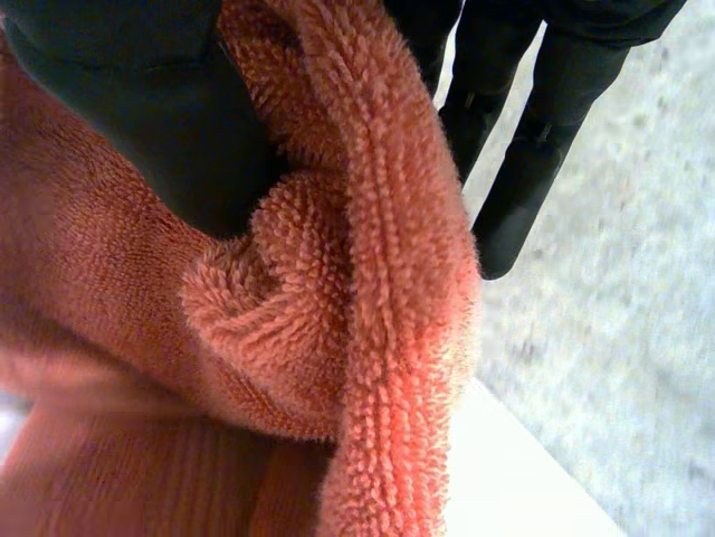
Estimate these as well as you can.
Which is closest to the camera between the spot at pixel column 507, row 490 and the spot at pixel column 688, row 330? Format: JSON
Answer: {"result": "spot at pixel column 507, row 490"}
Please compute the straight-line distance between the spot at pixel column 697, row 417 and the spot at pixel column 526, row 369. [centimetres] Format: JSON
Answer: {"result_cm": 17.6}
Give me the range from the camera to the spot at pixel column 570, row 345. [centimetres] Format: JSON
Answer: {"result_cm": 52.2}
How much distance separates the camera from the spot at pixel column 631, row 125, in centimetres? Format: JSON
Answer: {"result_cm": 50.7}
